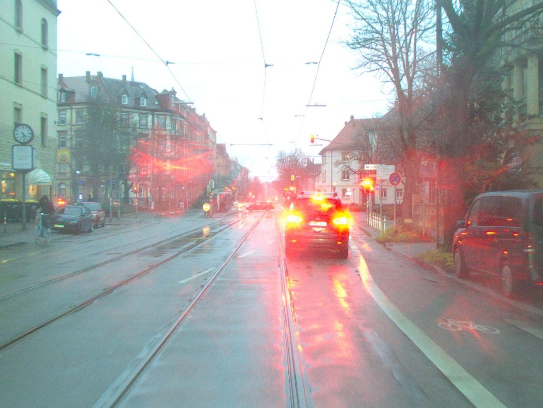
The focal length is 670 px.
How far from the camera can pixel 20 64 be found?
4534 centimetres

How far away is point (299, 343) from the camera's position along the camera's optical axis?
743cm

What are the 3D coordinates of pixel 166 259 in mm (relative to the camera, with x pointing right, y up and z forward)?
(-2851, -1443, 18351)

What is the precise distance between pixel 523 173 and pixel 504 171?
5.30 feet

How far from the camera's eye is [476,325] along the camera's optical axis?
8850 millimetres

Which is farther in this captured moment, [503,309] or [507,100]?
[507,100]

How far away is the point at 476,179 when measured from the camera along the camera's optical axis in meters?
29.1

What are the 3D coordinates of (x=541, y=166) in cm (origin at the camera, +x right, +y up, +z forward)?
(1401, 185, 3425)

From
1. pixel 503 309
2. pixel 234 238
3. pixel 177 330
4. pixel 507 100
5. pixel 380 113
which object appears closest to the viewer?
pixel 177 330

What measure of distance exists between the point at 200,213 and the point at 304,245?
4288 centimetres

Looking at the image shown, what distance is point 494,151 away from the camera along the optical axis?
34958 millimetres

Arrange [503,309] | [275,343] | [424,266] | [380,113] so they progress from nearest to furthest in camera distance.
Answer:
[275,343]
[503,309]
[424,266]
[380,113]

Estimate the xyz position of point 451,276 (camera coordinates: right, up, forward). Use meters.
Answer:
(4.19, -1.62, 15.49)

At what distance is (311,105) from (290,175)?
1097 centimetres

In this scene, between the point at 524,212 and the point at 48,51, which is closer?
the point at 524,212

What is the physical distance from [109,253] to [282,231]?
5.41 m

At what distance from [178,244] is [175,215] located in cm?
253

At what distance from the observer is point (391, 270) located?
1607 centimetres

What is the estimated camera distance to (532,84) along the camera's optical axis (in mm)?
34430

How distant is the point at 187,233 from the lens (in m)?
60.9

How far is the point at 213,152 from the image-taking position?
61.1 m

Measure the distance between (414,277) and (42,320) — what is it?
337 inches

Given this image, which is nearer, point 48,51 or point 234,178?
point 48,51
